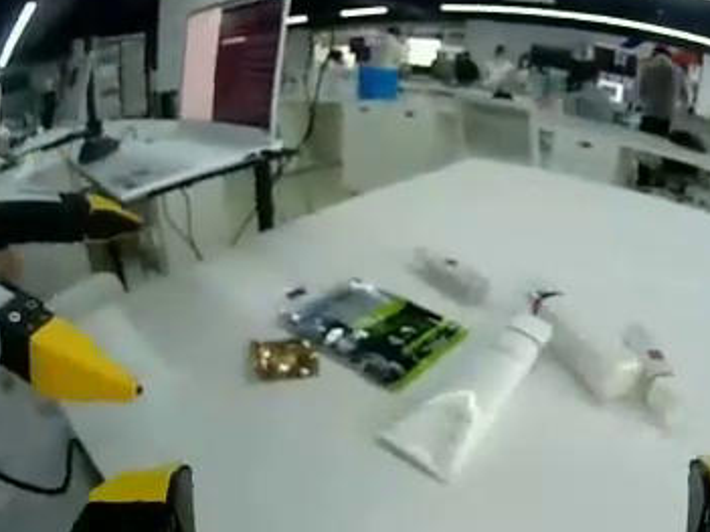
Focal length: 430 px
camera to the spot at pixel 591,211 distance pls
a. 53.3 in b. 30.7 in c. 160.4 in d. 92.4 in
b.
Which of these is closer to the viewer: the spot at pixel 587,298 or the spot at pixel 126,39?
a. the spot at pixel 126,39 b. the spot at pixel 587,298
b.
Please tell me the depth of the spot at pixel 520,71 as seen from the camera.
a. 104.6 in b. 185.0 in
b.
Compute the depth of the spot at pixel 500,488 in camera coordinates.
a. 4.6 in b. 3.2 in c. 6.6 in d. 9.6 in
d.
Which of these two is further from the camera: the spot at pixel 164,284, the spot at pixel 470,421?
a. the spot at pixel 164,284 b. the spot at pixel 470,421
a.
